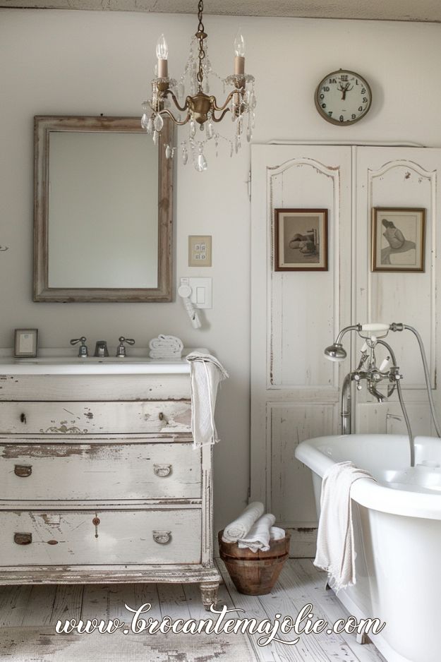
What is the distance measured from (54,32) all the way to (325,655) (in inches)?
120

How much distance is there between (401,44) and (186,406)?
2.24 metres

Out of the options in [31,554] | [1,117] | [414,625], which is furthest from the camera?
[1,117]

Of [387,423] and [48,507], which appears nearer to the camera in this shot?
[48,507]

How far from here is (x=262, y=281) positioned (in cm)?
345

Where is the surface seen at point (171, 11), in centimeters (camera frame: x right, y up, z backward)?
(-24, 160, -338)

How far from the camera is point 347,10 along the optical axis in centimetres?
338

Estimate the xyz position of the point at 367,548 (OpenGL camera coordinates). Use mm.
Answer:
(498, -732, -2279)

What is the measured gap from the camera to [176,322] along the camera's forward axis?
135 inches

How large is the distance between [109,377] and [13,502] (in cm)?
62

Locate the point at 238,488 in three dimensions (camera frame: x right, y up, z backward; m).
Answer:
(0.09, -0.81, -3.47)

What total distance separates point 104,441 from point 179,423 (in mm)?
310

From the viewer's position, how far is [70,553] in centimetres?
269

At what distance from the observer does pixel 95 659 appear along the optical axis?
92.0 inches

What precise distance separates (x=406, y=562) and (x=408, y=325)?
1707 mm

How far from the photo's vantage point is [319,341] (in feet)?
11.5

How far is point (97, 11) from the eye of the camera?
3.37 metres

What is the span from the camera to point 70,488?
2695mm

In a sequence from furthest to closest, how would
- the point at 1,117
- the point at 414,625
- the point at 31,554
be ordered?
the point at 1,117
the point at 31,554
the point at 414,625

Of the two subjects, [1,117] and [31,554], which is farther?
[1,117]

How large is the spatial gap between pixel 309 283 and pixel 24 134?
161cm

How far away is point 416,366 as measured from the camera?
3.53 metres

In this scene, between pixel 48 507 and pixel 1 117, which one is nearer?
pixel 48 507
